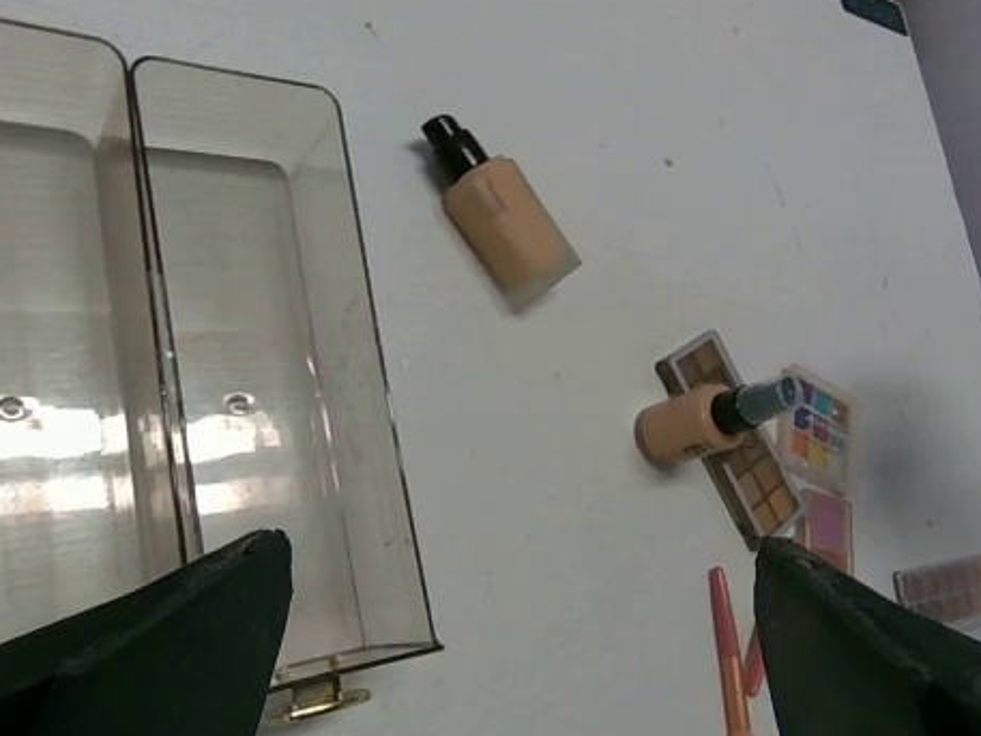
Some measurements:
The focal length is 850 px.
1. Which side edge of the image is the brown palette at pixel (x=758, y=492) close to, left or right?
right
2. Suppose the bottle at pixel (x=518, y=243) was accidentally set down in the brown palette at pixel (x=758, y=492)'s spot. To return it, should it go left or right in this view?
left
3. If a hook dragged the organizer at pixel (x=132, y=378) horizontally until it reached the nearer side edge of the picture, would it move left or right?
left
